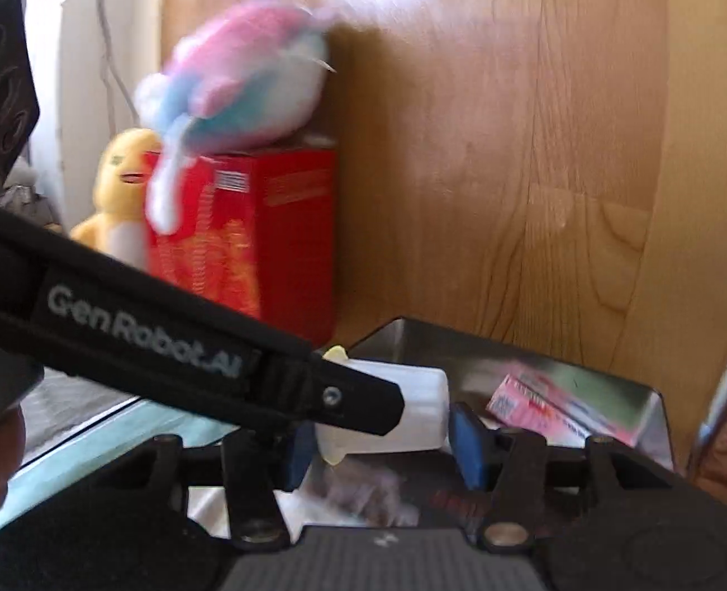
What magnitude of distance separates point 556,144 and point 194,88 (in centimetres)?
24.7

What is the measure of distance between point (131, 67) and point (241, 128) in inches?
20.58

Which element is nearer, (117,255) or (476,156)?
(476,156)

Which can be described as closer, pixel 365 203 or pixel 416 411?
pixel 416 411

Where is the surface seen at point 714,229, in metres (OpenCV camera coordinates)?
(0.209, -0.042, 0.181)

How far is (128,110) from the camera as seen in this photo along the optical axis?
0.617 meters

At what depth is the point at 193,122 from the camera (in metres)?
0.267

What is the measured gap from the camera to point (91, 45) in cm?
51.8

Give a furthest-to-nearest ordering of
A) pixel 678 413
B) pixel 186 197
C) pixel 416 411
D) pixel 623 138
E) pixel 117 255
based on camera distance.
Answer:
pixel 117 255 → pixel 186 197 → pixel 678 413 → pixel 623 138 → pixel 416 411

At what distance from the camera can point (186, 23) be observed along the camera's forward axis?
1.493ft

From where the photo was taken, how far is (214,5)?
1.337ft

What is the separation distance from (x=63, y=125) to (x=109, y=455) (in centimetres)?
61.9

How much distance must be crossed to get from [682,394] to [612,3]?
0.273 metres

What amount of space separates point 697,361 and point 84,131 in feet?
2.893

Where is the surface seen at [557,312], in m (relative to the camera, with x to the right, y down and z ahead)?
(0.142, 0.012, 0.282)

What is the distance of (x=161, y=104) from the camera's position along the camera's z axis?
0.272 meters

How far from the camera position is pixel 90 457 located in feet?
0.760

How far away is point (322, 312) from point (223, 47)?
247mm

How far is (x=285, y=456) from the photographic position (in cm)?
8.4

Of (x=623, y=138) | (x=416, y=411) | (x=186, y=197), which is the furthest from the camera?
(x=186, y=197)

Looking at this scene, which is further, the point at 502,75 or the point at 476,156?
the point at 476,156

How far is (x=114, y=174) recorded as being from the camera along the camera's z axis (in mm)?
405

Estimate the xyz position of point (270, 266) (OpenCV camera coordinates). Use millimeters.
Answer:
(-74, -23, 326)
